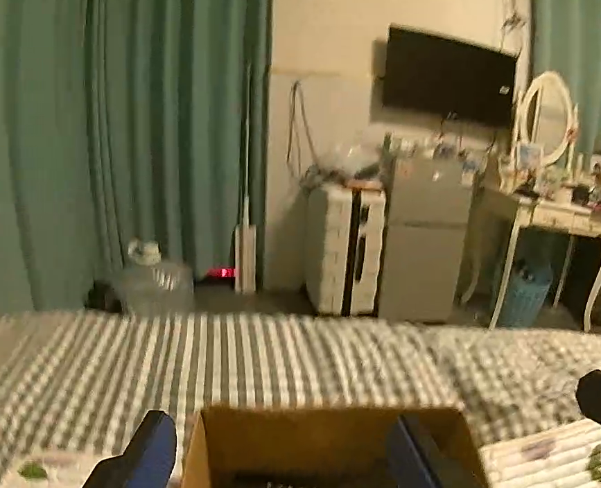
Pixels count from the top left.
1. I'd like the distance from the camera to the open cardboard box at pixel (x=214, y=447).
0.33m.
2. Depth of point (x=522, y=82) from the viewer?
1.95m.
3. does point (x=537, y=239) exceed 4.5m in distance from the camera
No.
4. What distance is point (x=127, y=215) from the camera at?
2.11m.
5. Say the depth of point (x=447, y=102).
1.93m.
6. I'm trying to figure out if point (x=163, y=233) or point (x=511, y=227) is closer to the camera. Which?
Point (x=511, y=227).
7. Tell me how far into the scene point (x=281, y=40) sits, measured from the camera.
1.90m.
